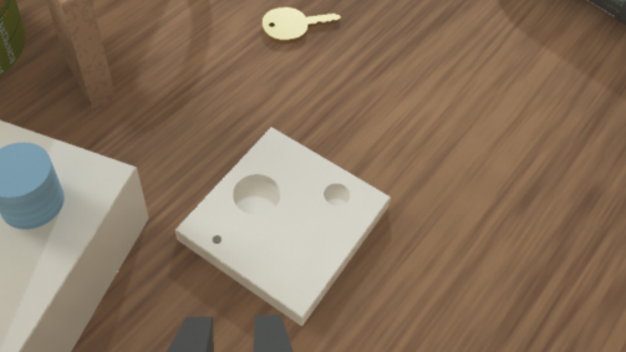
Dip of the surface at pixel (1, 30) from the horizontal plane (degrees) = 88 degrees
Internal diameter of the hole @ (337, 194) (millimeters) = 13 mm
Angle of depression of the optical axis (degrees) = 56 degrees
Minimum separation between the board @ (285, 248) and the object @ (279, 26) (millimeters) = 67 mm
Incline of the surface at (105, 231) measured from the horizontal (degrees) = 90 degrees
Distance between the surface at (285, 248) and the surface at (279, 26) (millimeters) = 144 mm
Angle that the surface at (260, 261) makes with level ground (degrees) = 0 degrees
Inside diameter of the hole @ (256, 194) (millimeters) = 22 mm
